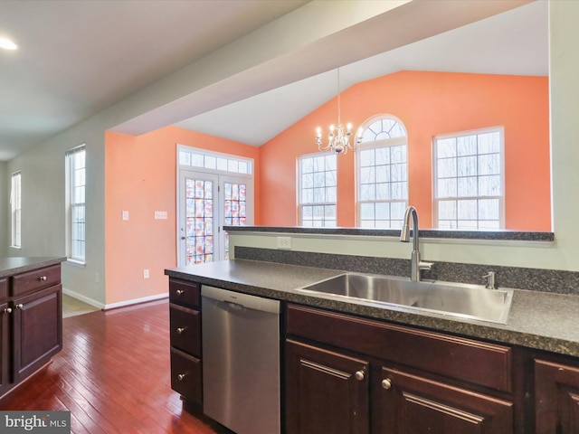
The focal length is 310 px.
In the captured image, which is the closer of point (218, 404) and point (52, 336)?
point (218, 404)

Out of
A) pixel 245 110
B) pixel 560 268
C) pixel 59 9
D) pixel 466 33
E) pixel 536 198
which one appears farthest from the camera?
pixel 245 110

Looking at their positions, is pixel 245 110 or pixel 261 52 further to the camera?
pixel 245 110

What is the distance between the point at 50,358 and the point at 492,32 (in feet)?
15.9

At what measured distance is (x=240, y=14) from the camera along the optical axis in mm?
2115

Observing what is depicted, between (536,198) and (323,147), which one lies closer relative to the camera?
(536,198)

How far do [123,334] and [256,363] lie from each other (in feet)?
7.78

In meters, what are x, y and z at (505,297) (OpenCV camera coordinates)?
(0.89, 0.33, 1.28)

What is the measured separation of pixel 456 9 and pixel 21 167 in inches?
335

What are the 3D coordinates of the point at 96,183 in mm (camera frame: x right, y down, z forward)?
(-2599, -444, 4203)

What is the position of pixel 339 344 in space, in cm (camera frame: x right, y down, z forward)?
(20, 51, 126)

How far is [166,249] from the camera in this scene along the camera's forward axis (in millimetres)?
4770

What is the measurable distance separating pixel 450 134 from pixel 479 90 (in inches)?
24.2

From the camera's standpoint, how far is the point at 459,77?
422cm

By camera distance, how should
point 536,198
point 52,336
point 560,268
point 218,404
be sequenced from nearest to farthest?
point 560,268 < point 218,404 < point 52,336 < point 536,198

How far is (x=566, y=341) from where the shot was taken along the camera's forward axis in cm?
84

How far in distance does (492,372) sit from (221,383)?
4.28ft

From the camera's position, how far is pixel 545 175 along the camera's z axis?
3719 millimetres

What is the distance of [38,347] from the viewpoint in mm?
2348

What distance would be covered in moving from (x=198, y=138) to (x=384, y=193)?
3.21m

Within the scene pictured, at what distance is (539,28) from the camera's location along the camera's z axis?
2.72m

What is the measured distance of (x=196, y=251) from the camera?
5.21 m

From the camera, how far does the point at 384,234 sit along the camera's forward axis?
1.69 meters
